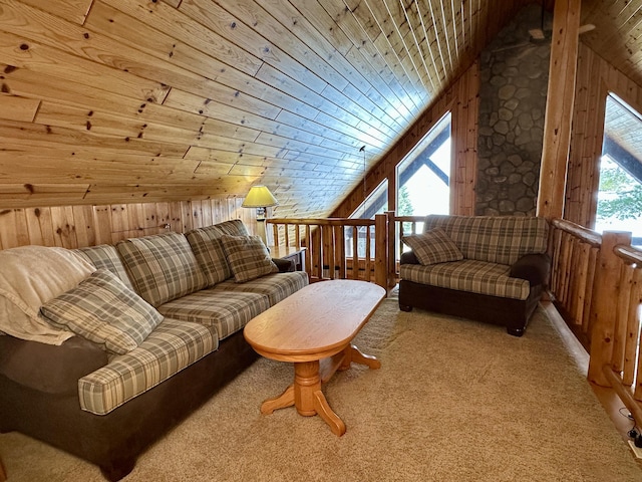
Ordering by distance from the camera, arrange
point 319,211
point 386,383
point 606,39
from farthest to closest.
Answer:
1. point 319,211
2. point 606,39
3. point 386,383

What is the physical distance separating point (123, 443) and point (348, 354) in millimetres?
1272

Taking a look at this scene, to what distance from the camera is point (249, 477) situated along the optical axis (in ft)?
4.99

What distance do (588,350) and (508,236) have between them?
111cm

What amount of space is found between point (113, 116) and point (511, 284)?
287 centimetres

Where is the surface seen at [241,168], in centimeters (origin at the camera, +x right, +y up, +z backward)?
(-75, 69, -345)

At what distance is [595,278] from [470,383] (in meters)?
1.11

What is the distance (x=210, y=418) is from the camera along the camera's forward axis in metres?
1.92

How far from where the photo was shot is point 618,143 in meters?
4.82

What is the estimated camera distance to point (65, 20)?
140 cm

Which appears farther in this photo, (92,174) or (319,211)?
(319,211)

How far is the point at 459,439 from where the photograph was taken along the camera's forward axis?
66.9 inches

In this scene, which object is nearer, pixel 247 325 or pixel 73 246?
pixel 247 325

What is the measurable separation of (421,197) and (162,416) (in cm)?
494

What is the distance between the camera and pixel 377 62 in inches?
124

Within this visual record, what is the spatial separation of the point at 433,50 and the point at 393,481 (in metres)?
3.79

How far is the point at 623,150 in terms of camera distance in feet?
15.8

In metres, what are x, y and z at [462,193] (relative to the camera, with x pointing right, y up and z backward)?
(2.12, 0.71, -5.46)

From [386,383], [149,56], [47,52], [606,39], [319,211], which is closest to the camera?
[47,52]

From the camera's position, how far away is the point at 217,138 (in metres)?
2.78

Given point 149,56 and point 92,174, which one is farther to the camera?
point 92,174

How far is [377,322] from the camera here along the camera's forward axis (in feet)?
10.3

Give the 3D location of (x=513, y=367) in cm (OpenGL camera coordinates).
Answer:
(122, -80, -233)
